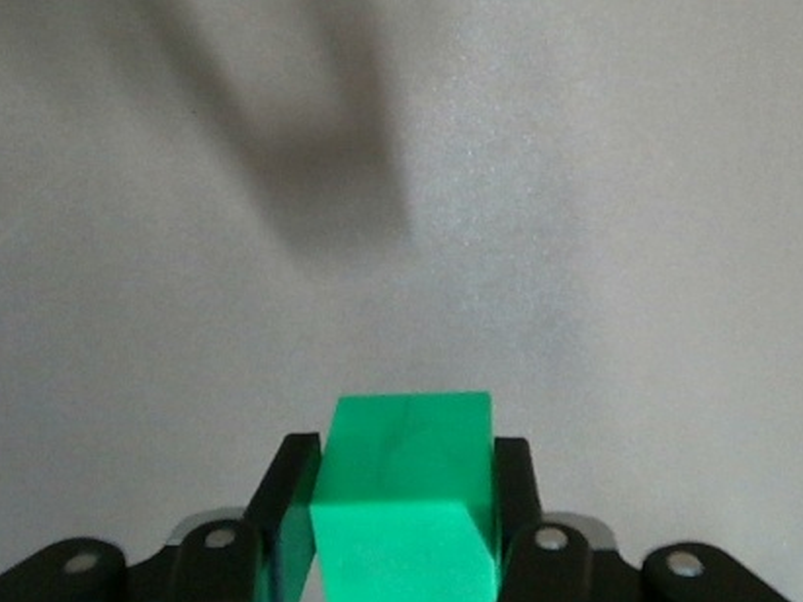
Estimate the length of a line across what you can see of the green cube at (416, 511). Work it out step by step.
Actual size ≈ 3.2 cm
Edge pixels: (311, 515), (494, 509)
Size in pixels = √((494 - 311)² + (515 - 509)²) = 183 px
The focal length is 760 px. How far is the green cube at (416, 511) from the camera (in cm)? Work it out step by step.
Depth = focal length × actual size / size in pixels = 760 × 3.2 / 183 = 13.3 cm
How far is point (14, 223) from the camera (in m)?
0.214
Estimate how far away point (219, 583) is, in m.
0.105
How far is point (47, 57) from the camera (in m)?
0.190
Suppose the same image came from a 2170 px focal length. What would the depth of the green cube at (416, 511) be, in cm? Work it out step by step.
Depth = focal length × actual size / size in pixels = 2170 × 3.2 / 183 = 37.9 cm
